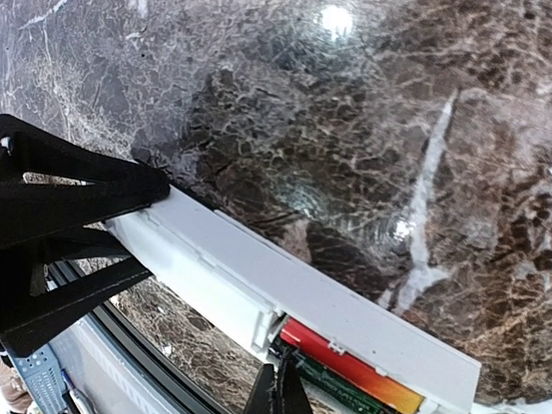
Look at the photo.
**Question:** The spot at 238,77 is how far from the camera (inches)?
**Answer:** 4.0 inches

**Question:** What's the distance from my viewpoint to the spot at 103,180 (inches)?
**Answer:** 4.5 inches

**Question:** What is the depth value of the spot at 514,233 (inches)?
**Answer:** 2.7 inches

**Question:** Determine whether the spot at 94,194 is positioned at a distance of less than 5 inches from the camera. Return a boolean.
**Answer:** True

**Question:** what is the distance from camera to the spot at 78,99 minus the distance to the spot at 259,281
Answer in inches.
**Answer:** 3.0 inches

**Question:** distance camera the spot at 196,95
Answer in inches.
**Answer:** 4.5 inches

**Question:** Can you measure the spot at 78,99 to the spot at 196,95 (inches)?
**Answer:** 4.2 inches

